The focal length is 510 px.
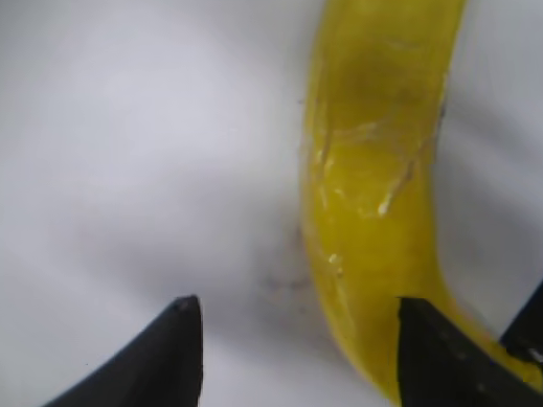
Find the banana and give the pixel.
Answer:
[378, 173]

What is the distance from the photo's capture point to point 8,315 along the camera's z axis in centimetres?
13.0

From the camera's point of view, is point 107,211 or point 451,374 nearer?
point 451,374

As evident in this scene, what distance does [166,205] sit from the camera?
0.125 m

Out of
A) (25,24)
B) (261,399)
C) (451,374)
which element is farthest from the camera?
(261,399)

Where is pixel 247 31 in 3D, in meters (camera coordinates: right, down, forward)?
(-0.005, -0.038, 0.115)

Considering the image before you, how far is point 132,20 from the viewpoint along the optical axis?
0.114 m

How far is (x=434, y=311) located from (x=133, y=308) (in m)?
0.073

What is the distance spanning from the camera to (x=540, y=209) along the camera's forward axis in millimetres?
140

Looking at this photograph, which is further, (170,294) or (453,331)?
(170,294)

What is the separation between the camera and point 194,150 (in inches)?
4.83

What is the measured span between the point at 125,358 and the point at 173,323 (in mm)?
14

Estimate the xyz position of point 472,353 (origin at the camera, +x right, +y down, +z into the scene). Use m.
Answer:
(0.035, 0.026, 0.090)

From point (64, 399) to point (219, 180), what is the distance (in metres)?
0.060

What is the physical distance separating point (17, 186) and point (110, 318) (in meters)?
0.039

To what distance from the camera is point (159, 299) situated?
0.432ft

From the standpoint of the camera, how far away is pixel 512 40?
128 millimetres

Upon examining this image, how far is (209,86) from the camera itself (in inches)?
4.67
